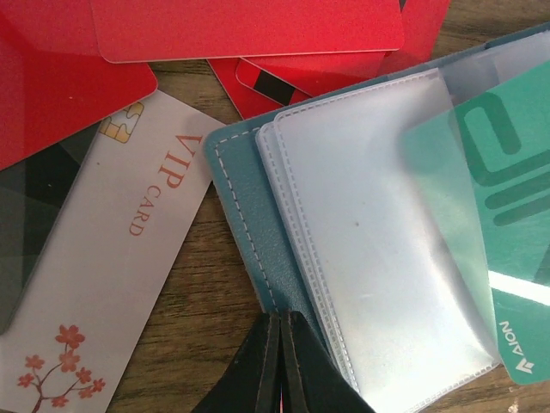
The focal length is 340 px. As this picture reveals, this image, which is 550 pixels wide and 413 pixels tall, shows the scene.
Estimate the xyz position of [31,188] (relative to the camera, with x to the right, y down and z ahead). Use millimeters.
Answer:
(-59, -5, 79)

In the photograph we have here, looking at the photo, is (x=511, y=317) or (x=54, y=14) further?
(x=511, y=317)

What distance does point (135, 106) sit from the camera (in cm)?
8.5

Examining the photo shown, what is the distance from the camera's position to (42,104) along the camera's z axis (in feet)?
0.258

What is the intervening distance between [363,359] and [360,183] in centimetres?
5.0

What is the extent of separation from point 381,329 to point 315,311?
0.81 inches

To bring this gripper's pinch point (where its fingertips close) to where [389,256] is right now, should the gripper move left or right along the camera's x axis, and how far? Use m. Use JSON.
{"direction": "right", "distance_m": 0.031}

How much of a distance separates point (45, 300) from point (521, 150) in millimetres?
126

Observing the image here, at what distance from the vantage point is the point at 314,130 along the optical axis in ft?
0.283

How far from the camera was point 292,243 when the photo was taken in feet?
0.291

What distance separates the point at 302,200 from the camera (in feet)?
0.285

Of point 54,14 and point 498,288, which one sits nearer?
point 54,14

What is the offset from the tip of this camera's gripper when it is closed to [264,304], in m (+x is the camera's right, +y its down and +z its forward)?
(-0.004, -0.009, -0.004)

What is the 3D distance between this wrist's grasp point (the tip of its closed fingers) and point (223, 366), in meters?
0.019

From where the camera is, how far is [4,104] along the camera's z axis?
77 mm

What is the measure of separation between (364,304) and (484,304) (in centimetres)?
4.0

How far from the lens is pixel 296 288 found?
0.091 meters

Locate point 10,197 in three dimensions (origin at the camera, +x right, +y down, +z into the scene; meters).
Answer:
(-0.063, -0.003, 0.078)

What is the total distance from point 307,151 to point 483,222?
0.056 meters

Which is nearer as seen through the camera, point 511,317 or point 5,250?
point 5,250

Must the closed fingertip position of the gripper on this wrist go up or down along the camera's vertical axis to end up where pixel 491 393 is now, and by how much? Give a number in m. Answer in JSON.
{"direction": "down", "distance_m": 0.034}

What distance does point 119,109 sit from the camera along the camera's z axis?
3.27 inches

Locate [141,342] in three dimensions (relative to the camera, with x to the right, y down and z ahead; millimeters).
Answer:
(-37, 35, 89)

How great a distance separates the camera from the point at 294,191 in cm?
8.6

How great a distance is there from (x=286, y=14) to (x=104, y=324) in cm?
9.6
